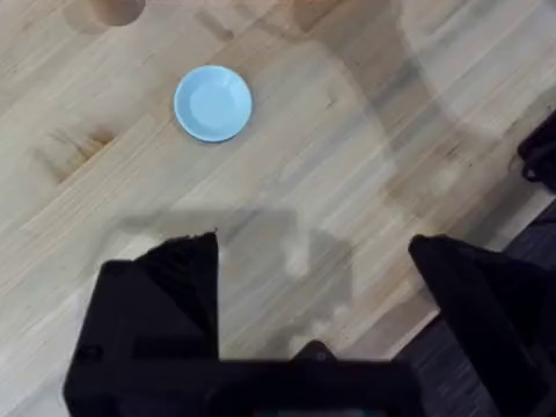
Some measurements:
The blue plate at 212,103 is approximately 8 cm in width.
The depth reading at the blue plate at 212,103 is 44 cm.
